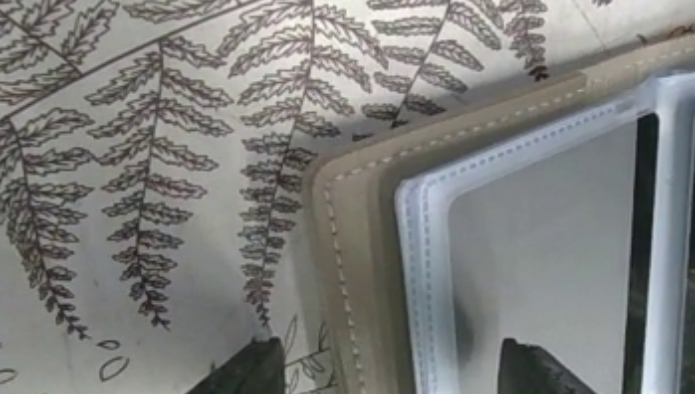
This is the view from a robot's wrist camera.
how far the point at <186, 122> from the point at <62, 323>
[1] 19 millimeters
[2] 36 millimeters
[2]
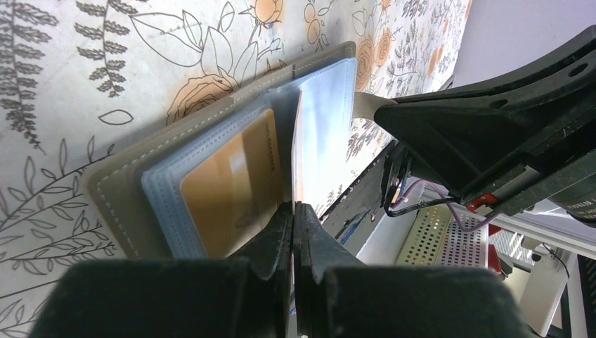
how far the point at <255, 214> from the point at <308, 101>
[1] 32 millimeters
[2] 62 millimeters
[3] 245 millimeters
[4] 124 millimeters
[2]
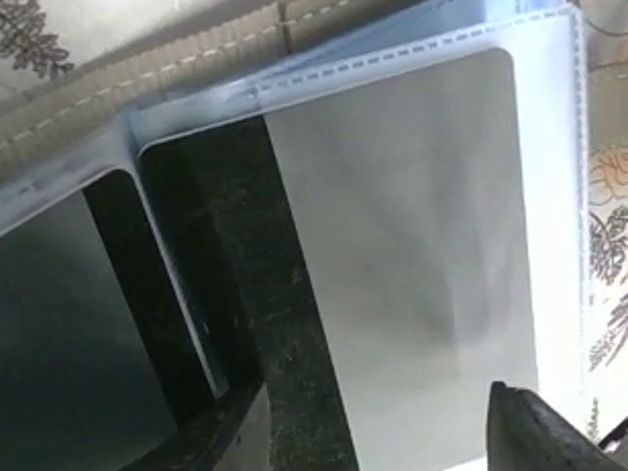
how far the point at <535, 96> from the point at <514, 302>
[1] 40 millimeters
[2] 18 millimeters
[1]
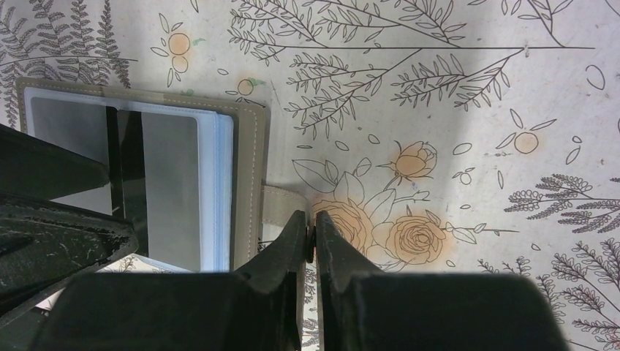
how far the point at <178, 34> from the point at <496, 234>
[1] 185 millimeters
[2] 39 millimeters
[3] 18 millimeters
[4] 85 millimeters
[1]
